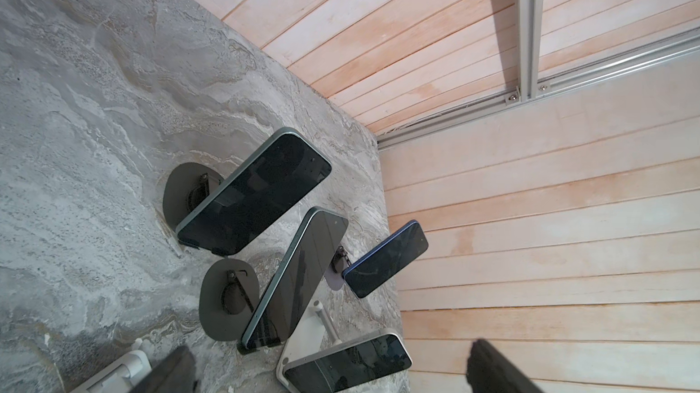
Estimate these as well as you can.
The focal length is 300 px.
- A vertical line starts at the photo's centre and slides sideways. To cross the dark round stand at (x=191, y=182) before reaching a side edge, which way should it slide, left or right?
- Left.
- If an object sitting exactly at the photo's centre swapped places with the dark round stand at (x=191, y=182), which way would that object move, right or left?
- Left.
